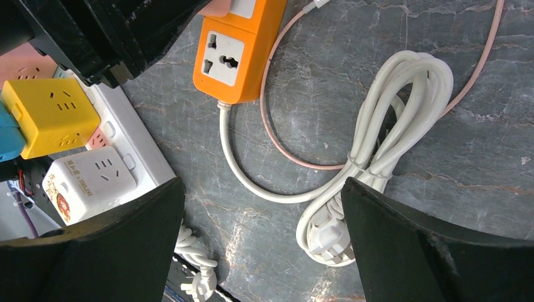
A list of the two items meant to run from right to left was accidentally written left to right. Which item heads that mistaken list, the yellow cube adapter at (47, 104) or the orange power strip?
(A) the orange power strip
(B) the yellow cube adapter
(B)

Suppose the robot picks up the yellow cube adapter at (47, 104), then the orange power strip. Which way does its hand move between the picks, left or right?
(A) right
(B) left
(A)

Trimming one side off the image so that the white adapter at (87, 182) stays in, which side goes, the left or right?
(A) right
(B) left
(A)

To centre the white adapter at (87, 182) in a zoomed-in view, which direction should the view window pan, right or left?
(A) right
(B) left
(B)

